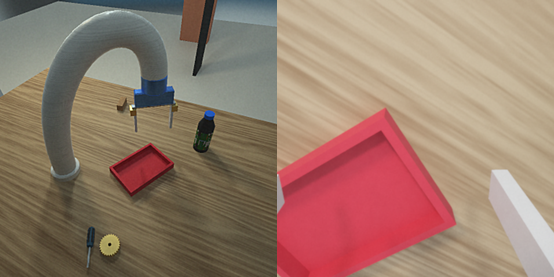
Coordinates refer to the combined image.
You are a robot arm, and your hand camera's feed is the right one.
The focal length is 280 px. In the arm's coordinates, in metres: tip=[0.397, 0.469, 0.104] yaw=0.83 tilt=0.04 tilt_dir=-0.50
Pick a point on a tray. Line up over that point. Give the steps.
Tray: at (352, 204)
Where the gripper would land: (390, 130)
Offset right in the picture ≈ -0.039 m
Offset up in the picture ≈ -0.080 m
Picture right, in the arm's axes = (cos(yaw), sin(yaw)) = (cos(0.83), sin(0.83)) = (0.675, 0.738)
Picture up, in the arm's axes = (-sin(yaw), cos(yaw)) = (-0.738, 0.675)
Move = offset right × picture right + offset up × picture up = -0.039 × (0.675, 0.738) + (-0.080) × (-0.738, 0.675) = (0.033, -0.083) m
New position = tip + move = (0.397, 0.469) + (0.033, -0.083) = (0.430, 0.386) m
Distance to move = √(0.033² + (-0.083)²) = 0.089 m
Lined up to begin with (within 0.02 m)? 0.089 ≥ 0.02, so no
